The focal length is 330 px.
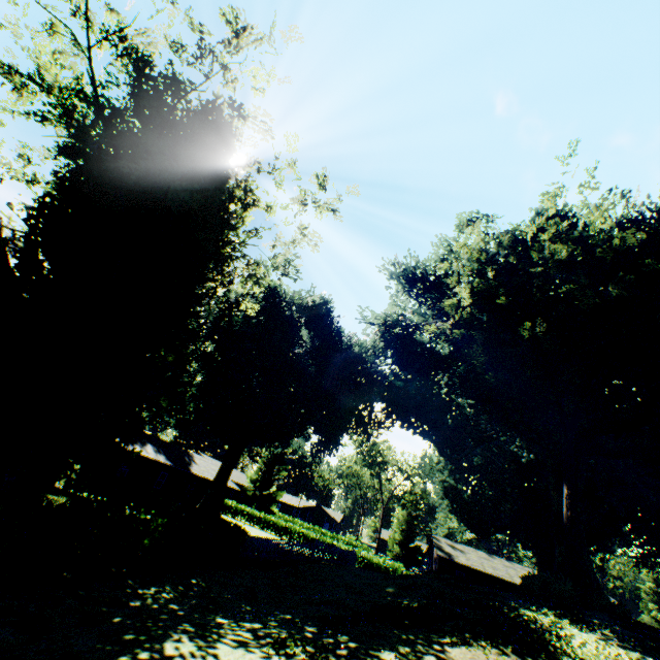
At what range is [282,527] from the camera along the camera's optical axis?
147ft

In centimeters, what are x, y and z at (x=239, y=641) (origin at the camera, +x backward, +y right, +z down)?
(-815, -223, 770)

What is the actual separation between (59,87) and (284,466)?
66.2 meters

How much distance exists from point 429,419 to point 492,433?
4951 millimetres

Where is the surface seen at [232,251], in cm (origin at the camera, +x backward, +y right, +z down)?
(-1538, -454, -368)

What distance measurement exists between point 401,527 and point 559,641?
60.2m

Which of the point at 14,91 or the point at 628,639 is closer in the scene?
the point at 628,639

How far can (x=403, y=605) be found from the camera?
1380 cm

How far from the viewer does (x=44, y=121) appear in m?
11.8

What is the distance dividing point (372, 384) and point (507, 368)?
13.0 m

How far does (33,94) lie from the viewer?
15.6 m

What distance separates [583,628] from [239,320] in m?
32.5

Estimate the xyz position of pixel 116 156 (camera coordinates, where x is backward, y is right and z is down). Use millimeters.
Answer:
(-13148, -8526, -6923)

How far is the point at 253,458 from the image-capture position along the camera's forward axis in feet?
134

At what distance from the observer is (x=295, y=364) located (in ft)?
117

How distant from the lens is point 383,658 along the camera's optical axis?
8477 millimetres

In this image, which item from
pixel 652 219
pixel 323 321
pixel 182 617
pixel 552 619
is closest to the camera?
pixel 182 617

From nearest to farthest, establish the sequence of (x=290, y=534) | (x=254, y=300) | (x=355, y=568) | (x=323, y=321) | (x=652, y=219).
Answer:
1. (x=652, y=219)
2. (x=355, y=568)
3. (x=323, y=321)
4. (x=254, y=300)
5. (x=290, y=534)

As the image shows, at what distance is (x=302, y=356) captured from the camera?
1433 inches

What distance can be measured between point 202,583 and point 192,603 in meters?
3.35

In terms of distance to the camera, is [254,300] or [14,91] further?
[254,300]

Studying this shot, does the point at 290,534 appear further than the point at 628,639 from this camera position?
Yes

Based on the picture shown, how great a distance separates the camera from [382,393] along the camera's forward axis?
97.1ft
